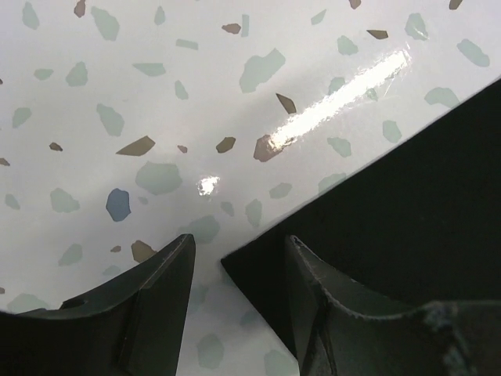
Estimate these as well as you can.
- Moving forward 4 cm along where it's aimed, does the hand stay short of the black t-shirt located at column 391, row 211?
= No
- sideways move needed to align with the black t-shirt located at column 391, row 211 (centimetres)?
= right: 7.8
